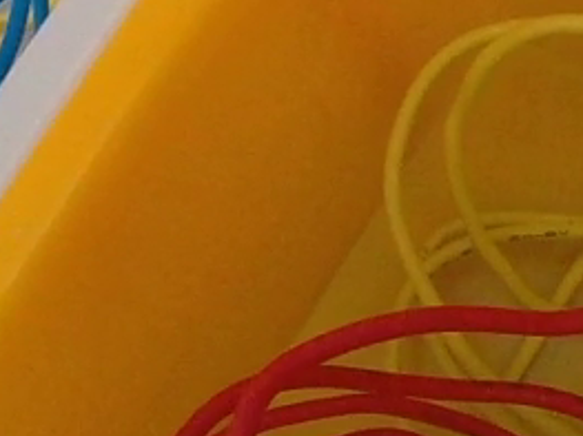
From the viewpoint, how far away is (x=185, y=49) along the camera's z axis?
97mm

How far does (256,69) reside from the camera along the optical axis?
0.11 meters

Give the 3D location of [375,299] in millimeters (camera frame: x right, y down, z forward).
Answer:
(15, 15, 158)

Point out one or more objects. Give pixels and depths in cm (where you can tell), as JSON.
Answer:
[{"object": "cables", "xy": [559, 322]}, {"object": "yellow bin", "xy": [253, 118], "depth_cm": 11.2}]

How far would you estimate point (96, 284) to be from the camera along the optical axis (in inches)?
4.11

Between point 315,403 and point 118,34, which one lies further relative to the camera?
point 315,403

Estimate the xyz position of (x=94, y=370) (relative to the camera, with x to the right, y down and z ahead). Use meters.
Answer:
(-0.026, 0.020, 0.114)

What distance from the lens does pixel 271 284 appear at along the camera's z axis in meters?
0.14

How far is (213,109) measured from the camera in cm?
10.5

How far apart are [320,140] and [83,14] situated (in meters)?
0.04

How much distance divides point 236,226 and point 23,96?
3.6cm

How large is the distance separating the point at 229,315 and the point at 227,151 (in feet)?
0.11

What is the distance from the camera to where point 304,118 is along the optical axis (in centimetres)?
12.2

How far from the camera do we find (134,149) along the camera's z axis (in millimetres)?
97

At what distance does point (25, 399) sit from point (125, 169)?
0.103 ft

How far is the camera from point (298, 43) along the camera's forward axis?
4.34 inches
